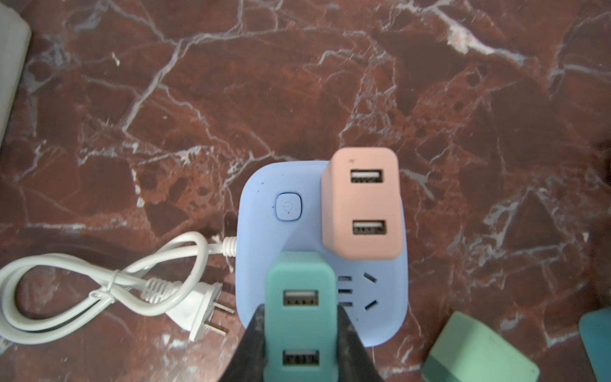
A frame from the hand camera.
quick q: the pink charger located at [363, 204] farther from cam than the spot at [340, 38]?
Nope.
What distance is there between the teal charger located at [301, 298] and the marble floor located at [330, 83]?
About 152 mm.
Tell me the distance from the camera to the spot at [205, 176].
About 160 mm.
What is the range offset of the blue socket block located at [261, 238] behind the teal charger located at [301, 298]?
About 44 mm.
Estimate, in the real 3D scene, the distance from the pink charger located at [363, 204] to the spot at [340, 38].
About 156 mm.
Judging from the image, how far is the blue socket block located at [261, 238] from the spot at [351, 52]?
About 155 mm.
